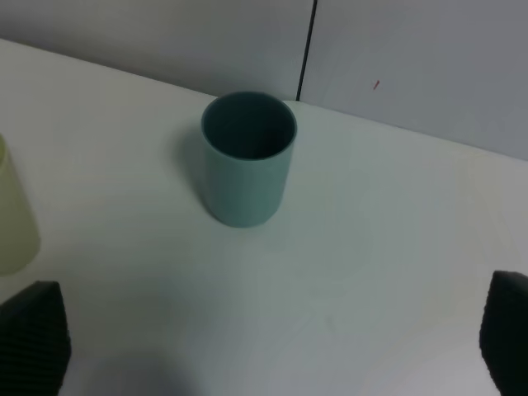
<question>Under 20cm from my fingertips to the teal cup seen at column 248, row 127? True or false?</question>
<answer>false</answer>
